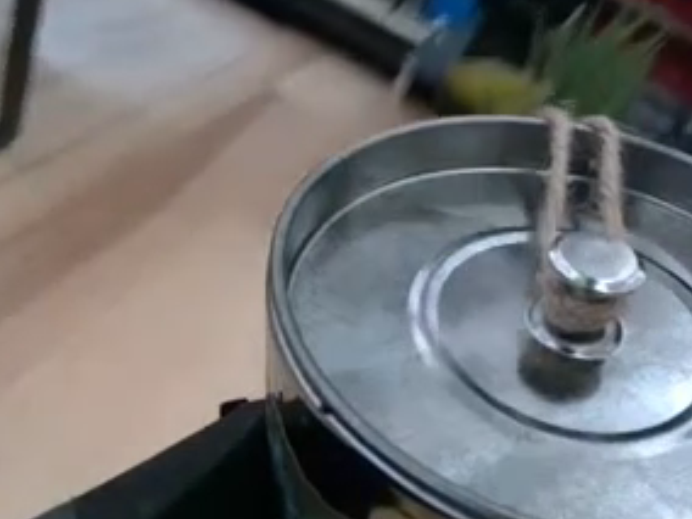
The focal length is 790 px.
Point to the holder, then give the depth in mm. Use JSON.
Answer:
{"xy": [588, 313], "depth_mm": 83}

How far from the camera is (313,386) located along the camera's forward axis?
3.12 inches

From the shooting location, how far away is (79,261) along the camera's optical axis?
313 mm

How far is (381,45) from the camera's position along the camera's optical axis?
621mm

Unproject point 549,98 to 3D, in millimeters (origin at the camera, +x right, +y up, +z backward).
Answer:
(120, 95, -459)

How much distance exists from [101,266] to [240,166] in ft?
0.393

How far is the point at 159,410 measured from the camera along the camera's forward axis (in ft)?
0.873

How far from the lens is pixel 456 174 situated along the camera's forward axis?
110 mm

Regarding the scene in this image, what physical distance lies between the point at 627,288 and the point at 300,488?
0.135ft

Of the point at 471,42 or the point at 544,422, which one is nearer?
the point at 544,422

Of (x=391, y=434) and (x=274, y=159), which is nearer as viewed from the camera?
(x=391, y=434)

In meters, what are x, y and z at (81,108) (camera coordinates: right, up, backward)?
(-0.122, 0.071, -0.405)

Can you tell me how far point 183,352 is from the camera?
29.2 cm

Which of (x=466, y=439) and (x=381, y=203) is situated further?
(x=381, y=203)

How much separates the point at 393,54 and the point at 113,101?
25.5 cm

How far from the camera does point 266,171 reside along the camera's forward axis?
1.392 feet

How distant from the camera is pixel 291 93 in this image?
52.1 cm

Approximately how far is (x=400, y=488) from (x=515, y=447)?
0.040ft
